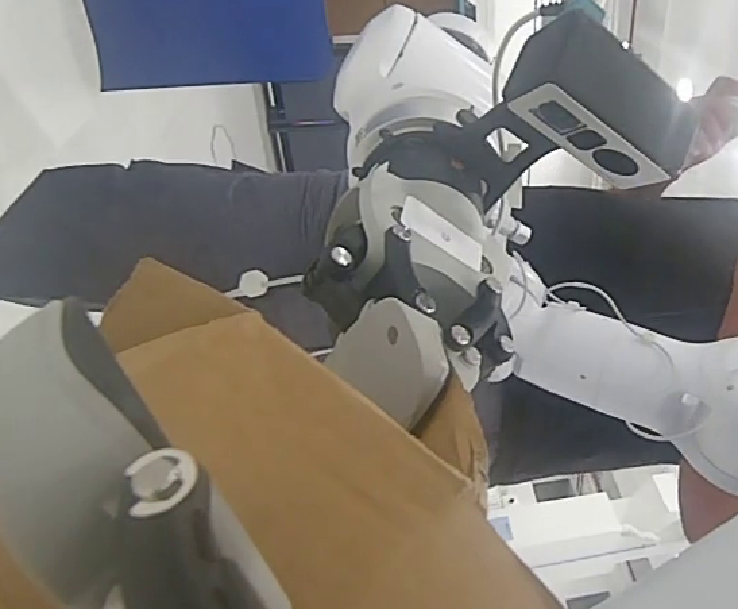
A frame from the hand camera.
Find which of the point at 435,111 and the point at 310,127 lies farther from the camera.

The point at 310,127.

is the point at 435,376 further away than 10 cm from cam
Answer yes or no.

Yes.

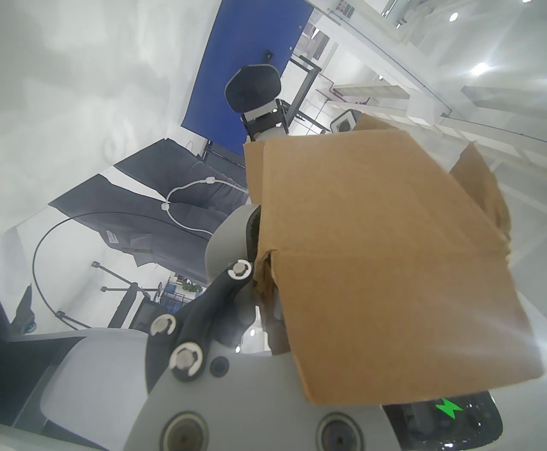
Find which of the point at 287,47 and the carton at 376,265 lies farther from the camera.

The point at 287,47.

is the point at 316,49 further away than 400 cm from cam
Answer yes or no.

Yes.

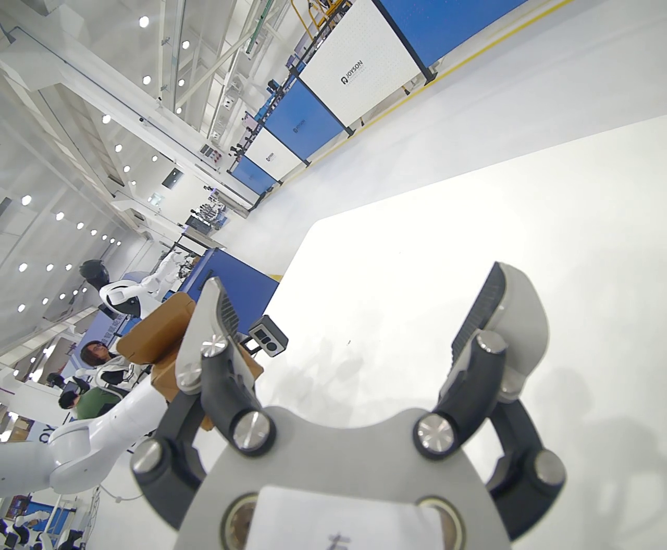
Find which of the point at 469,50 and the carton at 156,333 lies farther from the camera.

The point at 469,50.

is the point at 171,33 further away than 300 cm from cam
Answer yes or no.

Yes.

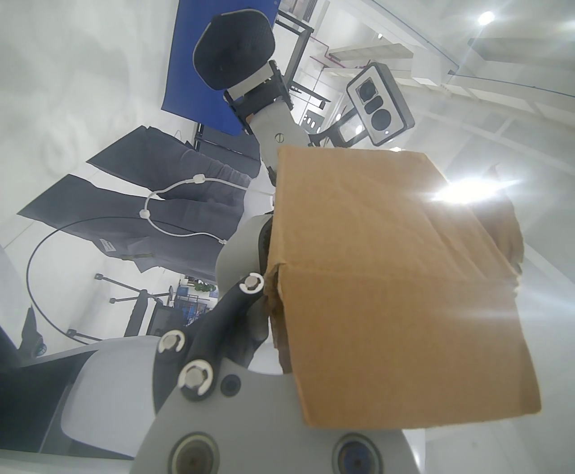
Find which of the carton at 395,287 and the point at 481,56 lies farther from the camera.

The point at 481,56.

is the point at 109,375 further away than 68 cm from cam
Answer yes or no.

No.

